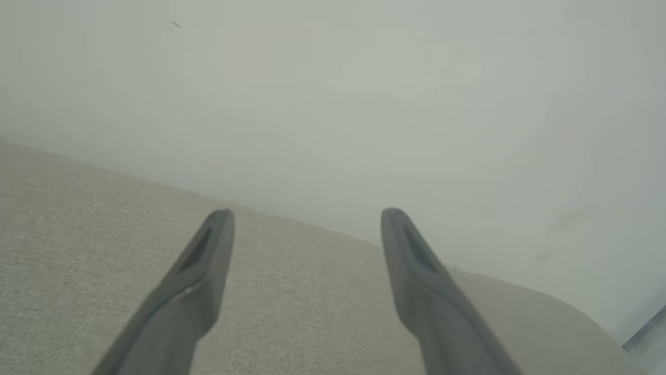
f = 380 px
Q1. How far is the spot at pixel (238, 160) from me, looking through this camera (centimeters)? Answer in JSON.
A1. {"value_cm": 60.6}

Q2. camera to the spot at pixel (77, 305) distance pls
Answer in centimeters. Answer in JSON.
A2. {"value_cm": 24.7}

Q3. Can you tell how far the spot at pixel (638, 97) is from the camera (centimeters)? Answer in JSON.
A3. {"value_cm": 69.5}

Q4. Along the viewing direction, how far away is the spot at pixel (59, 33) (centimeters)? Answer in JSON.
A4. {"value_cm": 48.1}

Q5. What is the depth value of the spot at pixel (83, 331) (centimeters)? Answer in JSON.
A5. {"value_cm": 23.3}

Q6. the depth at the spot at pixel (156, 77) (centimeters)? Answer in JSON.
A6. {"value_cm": 52.9}

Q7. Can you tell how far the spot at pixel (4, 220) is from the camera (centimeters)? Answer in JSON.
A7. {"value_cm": 28.4}

